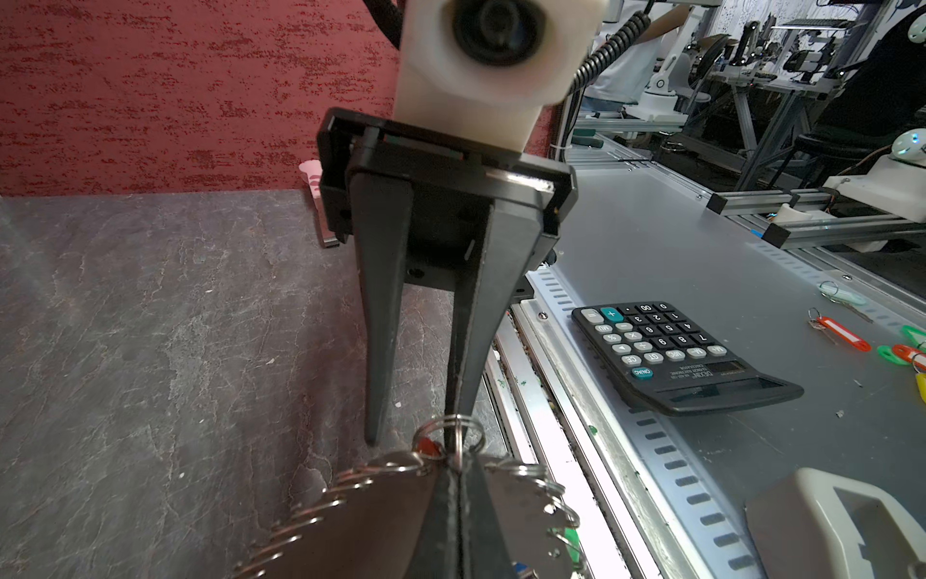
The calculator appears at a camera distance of 27.0 centimetres.
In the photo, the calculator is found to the right of the gripper.
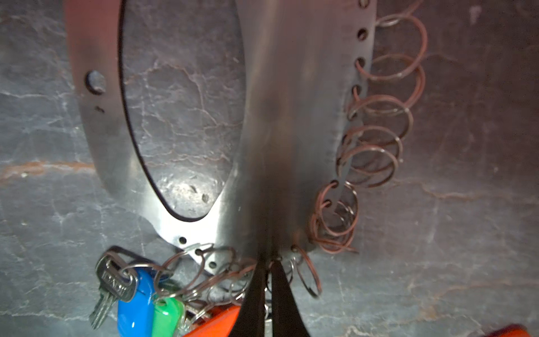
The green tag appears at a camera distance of 10.3 centimetres.
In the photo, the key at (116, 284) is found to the left of the gripper.
